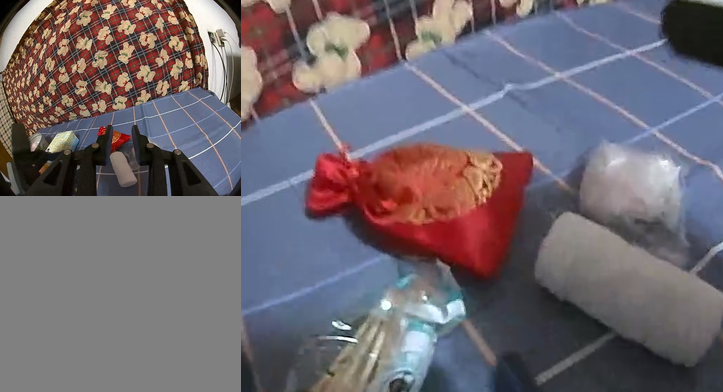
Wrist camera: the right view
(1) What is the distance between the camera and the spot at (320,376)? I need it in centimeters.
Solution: 11.6 centimeters
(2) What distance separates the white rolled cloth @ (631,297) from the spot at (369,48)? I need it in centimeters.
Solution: 31.0 centimeters
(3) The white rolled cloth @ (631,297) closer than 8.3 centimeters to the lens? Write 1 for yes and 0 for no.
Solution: 0
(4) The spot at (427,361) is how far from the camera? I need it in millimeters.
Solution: 132 millimeters
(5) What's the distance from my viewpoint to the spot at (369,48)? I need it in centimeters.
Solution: 36.5 centimeters
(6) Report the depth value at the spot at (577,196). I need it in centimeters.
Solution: 23.5 centimeters
